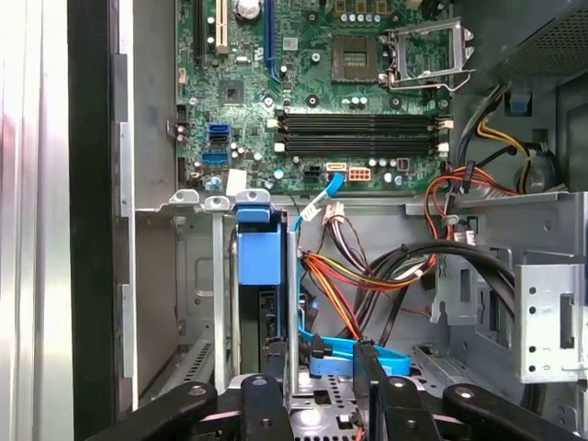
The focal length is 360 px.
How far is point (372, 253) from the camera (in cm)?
34.4
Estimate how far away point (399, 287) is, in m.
0.28
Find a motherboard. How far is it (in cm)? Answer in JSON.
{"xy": [288, 101], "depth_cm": 32.8}
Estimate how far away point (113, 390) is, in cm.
16.8
